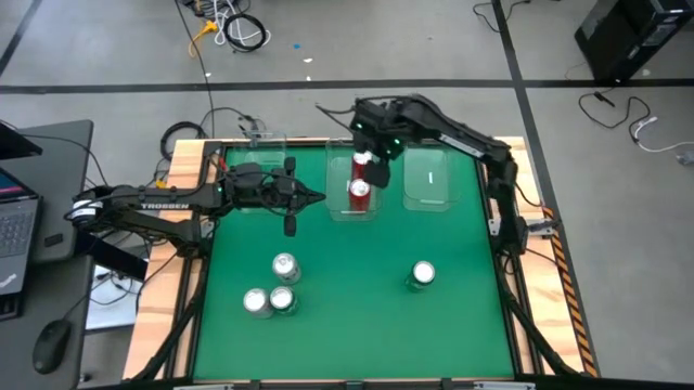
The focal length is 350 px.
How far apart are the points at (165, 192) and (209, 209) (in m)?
0.10
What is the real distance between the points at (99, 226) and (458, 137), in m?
0.73
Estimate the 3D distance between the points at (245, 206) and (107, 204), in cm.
28.1
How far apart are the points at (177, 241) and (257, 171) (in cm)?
33.5
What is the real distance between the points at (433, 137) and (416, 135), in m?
0.03
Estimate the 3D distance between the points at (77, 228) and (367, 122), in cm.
61.7
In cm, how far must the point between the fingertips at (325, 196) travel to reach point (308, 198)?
4.7
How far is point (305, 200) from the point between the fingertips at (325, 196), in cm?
5.7
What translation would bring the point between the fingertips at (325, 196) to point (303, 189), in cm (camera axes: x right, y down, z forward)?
-5.3, -1.8, -2.6
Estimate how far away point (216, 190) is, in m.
0.78
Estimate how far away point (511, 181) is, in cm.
71.5
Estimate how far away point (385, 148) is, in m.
0.76
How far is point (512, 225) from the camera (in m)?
0.88
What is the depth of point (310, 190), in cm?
83.6
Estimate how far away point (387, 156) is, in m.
0.79
